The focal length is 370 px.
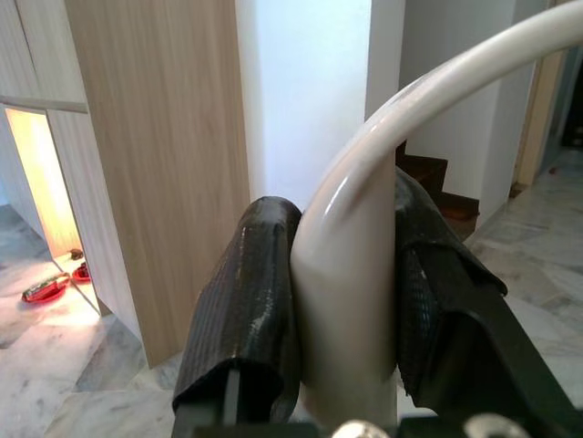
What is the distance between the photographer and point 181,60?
911 millimetres

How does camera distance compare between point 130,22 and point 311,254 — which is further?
point 130,22

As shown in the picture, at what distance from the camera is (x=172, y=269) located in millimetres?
1053

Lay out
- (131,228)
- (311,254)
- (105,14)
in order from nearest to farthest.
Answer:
(311,254), (105,14), (131,228)

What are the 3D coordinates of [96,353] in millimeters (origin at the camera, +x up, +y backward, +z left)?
(-437, -1156, 612)

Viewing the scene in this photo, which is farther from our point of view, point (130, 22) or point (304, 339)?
point (130, 22)

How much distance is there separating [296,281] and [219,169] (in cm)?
104.4

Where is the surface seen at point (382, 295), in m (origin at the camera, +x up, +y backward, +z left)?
(-0.014, -0.065, -0.016)

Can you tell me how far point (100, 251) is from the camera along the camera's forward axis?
1.082m

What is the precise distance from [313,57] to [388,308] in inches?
34.92

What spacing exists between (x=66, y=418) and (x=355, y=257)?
3.858 ft

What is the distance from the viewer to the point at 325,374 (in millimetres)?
69

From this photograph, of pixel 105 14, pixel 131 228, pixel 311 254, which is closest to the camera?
pixel 311 254

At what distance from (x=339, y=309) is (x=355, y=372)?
1.3cm

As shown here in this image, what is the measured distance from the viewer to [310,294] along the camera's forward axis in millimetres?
65

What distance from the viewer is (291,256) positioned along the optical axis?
0.068 meters

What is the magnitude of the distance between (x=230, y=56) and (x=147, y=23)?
0.763ft

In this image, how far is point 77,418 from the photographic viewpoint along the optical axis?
0.941 m

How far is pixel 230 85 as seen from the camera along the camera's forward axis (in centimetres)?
102.5

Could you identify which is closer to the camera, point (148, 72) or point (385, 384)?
point (385, 384)

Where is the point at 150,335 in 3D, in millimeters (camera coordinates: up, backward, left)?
(-347, -1059, 402)

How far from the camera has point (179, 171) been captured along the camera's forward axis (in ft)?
3.235

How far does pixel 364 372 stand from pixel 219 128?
40.67 inches
